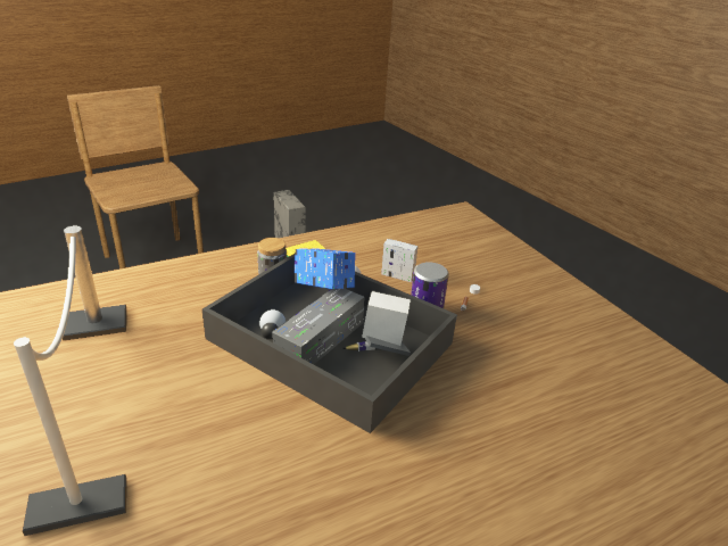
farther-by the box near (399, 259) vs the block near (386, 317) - 267 mm
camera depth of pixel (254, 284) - 1208 mm
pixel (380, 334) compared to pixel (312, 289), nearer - pixel (380, 334)
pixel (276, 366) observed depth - 1048 mm
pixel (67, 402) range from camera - 994 mm
